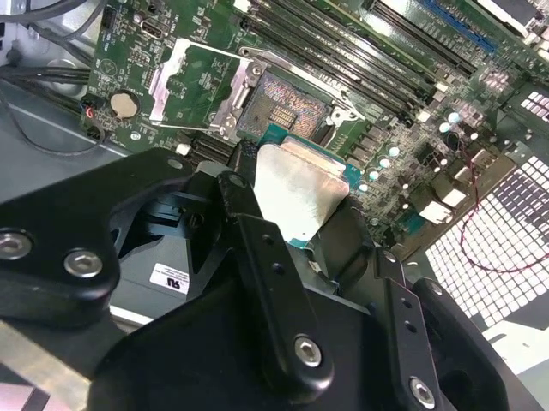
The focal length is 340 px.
Prompt: i need the depth for the spot at <303, 306>
[millimeters]
Response: Around 71 mm.

Prompt: The spot at <449, 25>: more than 100 mm from the lens or not? Answer yes or no.
Response: Yes.

Prompt: Along the viewing direction, how far away is the spot at <413, 268>? [millimeters]
Response: Around 300 mm.

Prompt: The spot at <523, 331> is how far from the camera? [millimeters]
Response: Around 193 mm.

Prompt: How far does the camera sit from the spot at <33, 217>? [millimeters]
Response: Around 63 mm.

Prompt: How far from the camera would you say the spot at <229, 368> is? [millimeters]
Response: Around 60 mm.

Prompt: How far into the scene is the spot at <223, 137>, counting from the camera? [millimeters]
Response: Around 278 mm.

